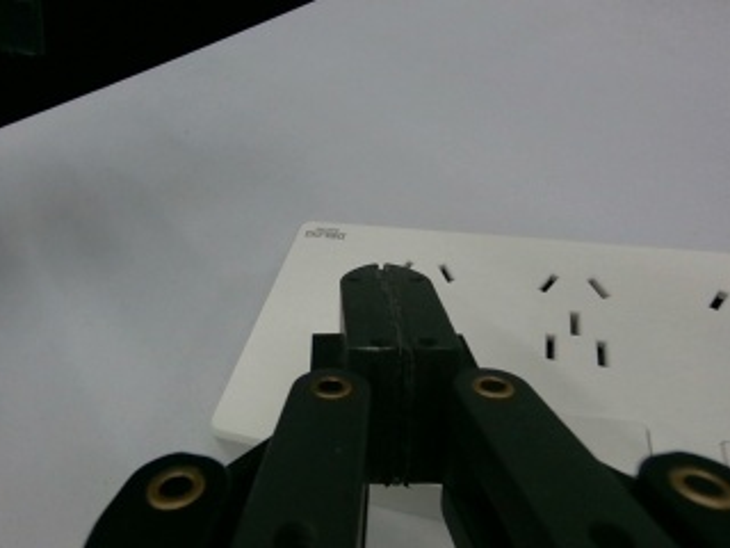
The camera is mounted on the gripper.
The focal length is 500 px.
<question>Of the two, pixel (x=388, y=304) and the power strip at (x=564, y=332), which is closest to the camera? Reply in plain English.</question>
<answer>Should be pixel (x=388, y=304).</answer>
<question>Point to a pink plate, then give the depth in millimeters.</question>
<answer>I can't tell, because I don't see any pink plate.</answer>
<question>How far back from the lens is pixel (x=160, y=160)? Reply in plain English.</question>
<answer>I'd say 268 mm.</answer>
